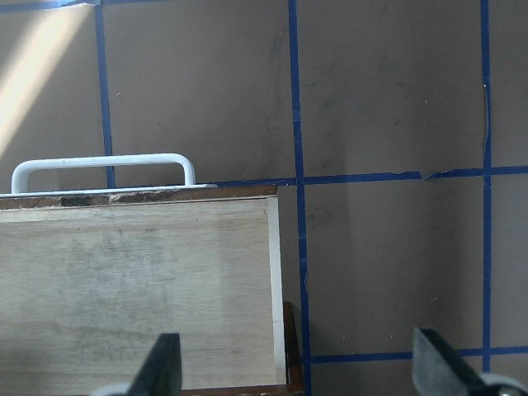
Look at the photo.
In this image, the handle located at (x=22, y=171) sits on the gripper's left.
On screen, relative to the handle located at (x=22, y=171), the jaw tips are lower.
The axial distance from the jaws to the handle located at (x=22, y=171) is 192 mm.
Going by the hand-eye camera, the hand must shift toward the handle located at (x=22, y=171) up.
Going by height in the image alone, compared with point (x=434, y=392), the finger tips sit higher.
